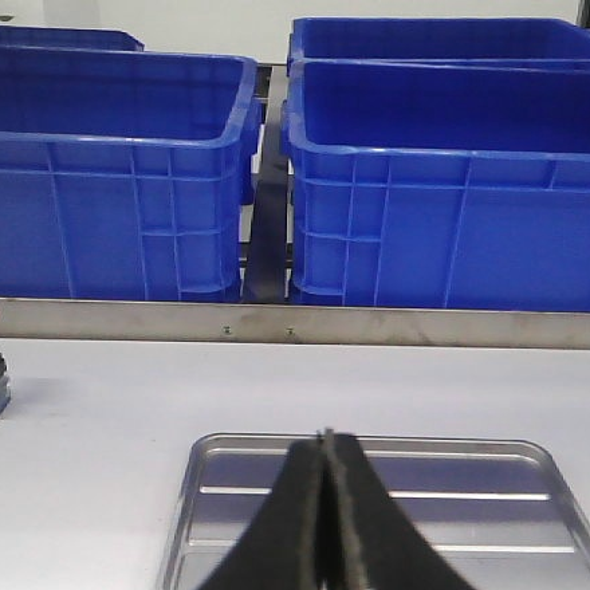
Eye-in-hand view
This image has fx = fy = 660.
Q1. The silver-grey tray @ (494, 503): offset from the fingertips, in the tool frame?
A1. right 106mm, then down 184mm, then forward 241mm

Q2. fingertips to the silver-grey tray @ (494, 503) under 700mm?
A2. yes

